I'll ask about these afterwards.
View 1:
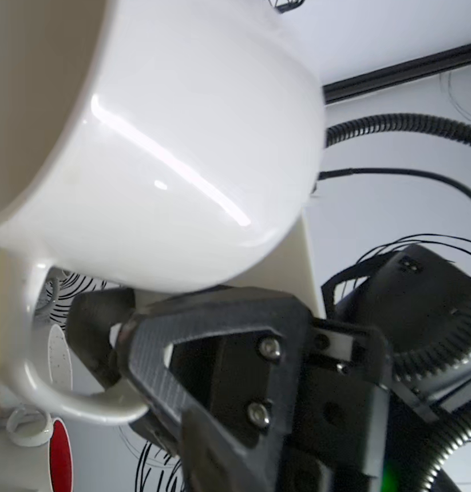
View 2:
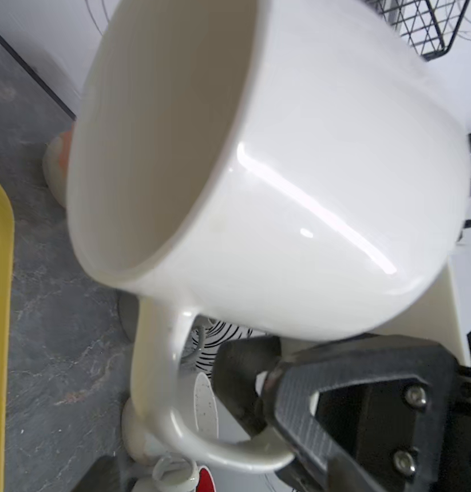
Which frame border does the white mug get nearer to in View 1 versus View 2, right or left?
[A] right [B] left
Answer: B
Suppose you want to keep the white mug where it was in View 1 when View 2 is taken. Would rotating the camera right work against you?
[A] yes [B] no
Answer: B
